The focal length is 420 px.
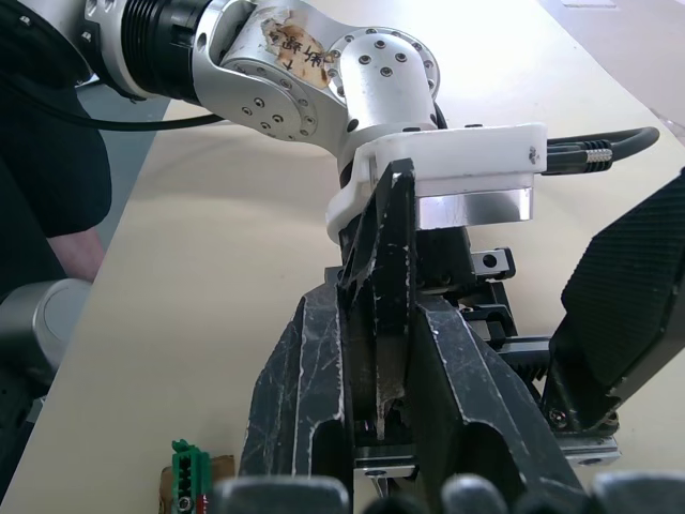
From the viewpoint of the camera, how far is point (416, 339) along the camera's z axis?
3.06 inches

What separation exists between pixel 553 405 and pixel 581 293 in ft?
0.115

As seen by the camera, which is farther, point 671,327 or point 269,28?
point 269,28

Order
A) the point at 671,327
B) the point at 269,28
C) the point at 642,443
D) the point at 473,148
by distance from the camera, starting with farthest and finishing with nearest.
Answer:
1. the point at 269,28
2. the point at 642,443
3. the point at 473,148
4. the point at 671,327

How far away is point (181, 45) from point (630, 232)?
20.7cm

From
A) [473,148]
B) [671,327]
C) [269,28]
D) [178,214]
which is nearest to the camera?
[671,327]

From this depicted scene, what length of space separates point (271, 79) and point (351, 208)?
8.8 cm

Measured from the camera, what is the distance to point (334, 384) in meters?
0.061

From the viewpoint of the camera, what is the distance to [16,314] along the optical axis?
1.055ft

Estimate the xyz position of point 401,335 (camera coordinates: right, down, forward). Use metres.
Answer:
(0.011, 0.016, 0.080)

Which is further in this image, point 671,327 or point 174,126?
point 174,126

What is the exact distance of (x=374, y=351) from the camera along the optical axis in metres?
0.082

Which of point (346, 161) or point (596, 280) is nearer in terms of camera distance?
point (596, 280)

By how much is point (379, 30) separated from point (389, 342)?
17.6 centimetres

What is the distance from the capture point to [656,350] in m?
0.085

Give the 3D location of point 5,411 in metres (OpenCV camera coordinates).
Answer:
(-0.248, 0.118, 0.300)

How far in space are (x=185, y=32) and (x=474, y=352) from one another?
0.208m

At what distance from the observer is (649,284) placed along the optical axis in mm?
84

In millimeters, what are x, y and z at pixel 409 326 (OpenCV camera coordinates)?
(13, 14, 80)

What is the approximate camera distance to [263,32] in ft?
0.652

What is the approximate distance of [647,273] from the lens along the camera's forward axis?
8.5cm

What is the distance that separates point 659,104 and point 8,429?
0.534 meters

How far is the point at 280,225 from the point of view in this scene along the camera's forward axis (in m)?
0.247
